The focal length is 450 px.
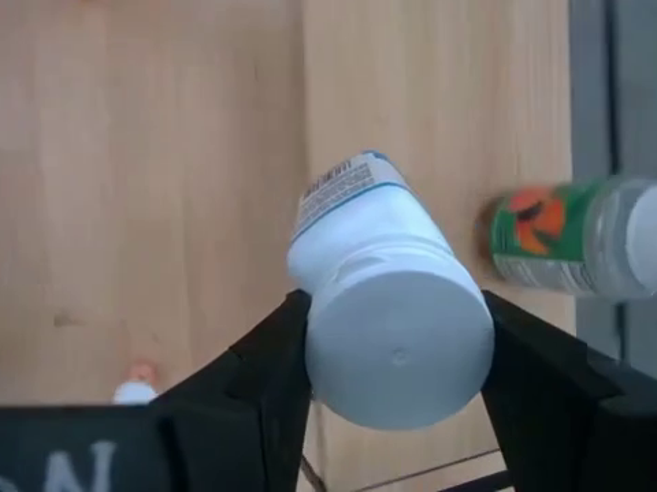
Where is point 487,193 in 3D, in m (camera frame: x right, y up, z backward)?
(0.100, 0.033, -0.274)

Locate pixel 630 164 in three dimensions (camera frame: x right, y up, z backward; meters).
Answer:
(0.842, 0.227, -1.195)

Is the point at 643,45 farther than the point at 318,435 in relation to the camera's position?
Yes

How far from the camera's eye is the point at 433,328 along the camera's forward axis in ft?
0.274

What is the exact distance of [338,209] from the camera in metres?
0.114

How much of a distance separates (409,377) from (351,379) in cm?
1.2

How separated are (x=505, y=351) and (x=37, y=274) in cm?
33.7

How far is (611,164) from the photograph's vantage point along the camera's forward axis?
1.174 m

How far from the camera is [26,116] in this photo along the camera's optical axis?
1.041ft

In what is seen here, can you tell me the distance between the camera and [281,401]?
75 millimetres

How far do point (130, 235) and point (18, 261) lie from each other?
2.89 inches

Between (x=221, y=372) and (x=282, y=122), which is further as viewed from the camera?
(x=282, y=122)

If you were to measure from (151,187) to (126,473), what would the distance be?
13.28 inches

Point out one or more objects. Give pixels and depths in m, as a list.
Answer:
- white cap (400, 350): 0.085 m

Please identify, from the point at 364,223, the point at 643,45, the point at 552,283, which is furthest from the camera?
the point at 643,45

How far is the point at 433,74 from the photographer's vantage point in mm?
261

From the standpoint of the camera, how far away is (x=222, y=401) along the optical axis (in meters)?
0.061

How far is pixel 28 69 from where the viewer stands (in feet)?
1.041
